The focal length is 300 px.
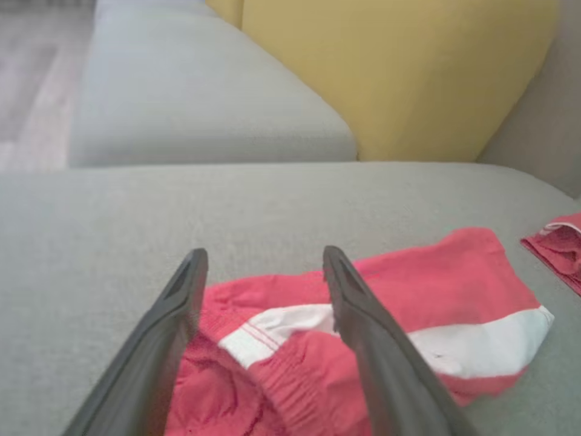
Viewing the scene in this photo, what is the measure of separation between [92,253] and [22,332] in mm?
73

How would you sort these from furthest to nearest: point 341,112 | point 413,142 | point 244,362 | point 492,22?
point 341,112
point 413,142
point 492,22
point 244,362

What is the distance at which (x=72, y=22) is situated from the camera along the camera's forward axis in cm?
213.2

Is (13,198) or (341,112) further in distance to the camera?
(341,112)

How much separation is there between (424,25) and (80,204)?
2.064 feet

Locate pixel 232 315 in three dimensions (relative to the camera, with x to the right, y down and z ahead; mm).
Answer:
(-28, 47, 139)

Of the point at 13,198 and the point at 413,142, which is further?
the point at 413,142

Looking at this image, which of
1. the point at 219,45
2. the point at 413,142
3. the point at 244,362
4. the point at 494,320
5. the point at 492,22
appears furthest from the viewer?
the point at 219,45

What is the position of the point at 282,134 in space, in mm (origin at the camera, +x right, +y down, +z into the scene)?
(-15, -159, 570)

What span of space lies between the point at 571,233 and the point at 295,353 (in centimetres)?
39.7

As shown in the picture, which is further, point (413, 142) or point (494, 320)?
point (413, 142)

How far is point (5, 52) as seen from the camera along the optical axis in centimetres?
144.6

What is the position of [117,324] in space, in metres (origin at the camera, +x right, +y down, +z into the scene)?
(-0.115, 0.072, 0.184)

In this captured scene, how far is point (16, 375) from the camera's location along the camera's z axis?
0.148 meters

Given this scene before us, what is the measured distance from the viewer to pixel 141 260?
227mm

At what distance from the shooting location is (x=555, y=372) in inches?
9.54

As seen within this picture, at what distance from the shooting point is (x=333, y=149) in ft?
2.066

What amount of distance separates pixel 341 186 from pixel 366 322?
0.321 m

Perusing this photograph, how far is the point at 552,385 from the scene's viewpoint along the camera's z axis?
23.3cm

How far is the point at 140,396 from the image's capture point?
0.174 ft

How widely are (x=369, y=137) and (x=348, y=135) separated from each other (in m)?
0.061

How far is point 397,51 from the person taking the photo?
61.0 centimetres

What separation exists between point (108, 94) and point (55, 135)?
2.287 ft
